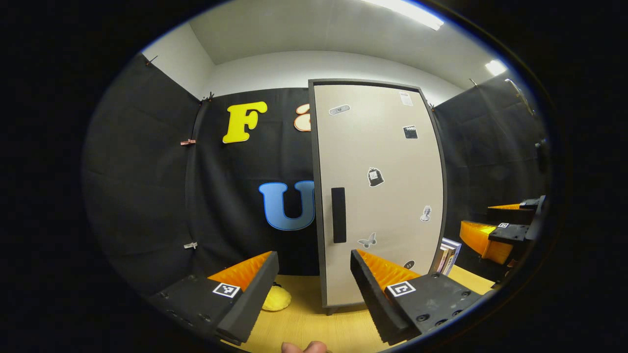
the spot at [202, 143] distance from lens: 79.4 centimeters
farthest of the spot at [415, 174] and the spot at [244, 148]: the spot at [244, 148]
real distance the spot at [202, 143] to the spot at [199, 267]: 92.3 centimeters
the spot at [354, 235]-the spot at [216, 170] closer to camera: the spot at [354, 235]
